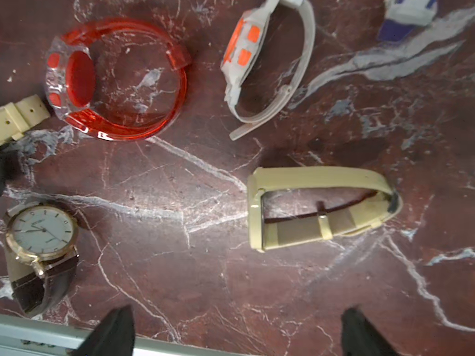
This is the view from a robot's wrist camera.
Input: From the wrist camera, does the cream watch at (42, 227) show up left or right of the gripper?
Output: Left.
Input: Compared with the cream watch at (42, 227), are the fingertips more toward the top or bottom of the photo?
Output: Bottom.
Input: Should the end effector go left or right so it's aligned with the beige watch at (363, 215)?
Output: Right.
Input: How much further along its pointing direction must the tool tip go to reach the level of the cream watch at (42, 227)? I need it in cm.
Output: Approx. 9.1 cm.
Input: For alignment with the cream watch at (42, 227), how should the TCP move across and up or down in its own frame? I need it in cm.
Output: 12.2 cm left / 4.3 cm down.
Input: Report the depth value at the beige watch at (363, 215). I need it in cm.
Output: Approx. 16.5 cm.
